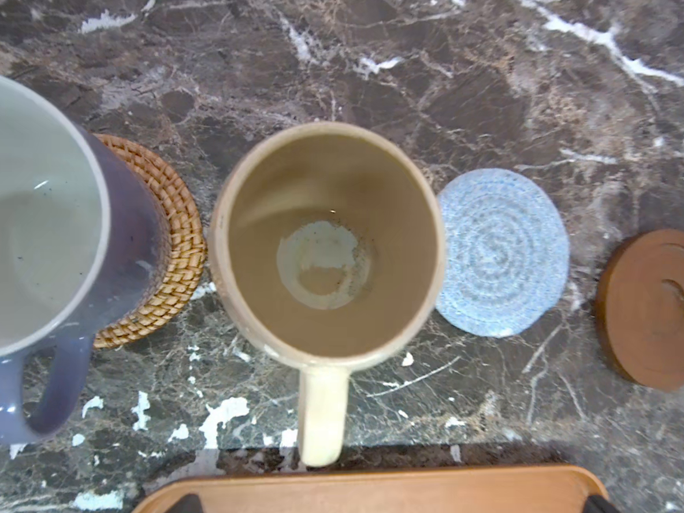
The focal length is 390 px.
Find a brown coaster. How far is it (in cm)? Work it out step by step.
Position in the image: (662, 287)
Edge pixels: (645, 385), (677, 231)
Span in pixels = √((677 − 645)² + (385 − 231)²) = 157 px
Physical span ≈ 10.8 cm
Depth = focal length × physical span / span in pixels = 390 × 10.8 / 157 = 26.8 cm
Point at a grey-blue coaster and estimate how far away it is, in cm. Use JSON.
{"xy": [504, 227], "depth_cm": 25.9}
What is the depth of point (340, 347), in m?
0.160
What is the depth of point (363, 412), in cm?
24.7
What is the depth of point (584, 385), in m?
0.282
